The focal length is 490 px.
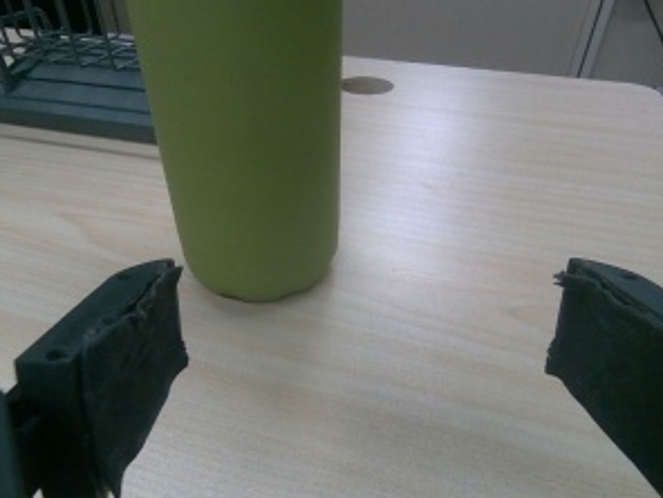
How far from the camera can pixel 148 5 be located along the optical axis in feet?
0.481

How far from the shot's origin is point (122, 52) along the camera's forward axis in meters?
0.377

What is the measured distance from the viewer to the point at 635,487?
148 mm

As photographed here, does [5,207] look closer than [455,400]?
No

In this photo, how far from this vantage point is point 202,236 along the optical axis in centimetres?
19.5

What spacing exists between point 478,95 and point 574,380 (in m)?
0.375

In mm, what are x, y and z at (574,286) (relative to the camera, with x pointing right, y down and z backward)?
(47, 7, -95)

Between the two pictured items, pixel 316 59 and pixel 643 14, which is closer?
pixel 316 59

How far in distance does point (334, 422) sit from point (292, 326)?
4.8 cm

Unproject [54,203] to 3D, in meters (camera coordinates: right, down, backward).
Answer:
(-0.156, -0.026, -0.270)

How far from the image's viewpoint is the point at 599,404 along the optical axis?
0.090 meters

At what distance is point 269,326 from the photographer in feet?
0.650

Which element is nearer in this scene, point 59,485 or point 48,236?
point 59,485

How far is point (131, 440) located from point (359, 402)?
106 mm

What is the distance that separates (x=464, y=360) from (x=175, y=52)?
0.148m

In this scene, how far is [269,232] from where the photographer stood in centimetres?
18.9

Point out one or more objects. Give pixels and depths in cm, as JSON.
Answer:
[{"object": "bottle", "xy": [251, 140], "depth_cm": 16.6}]

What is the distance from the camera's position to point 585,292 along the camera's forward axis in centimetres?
9.2
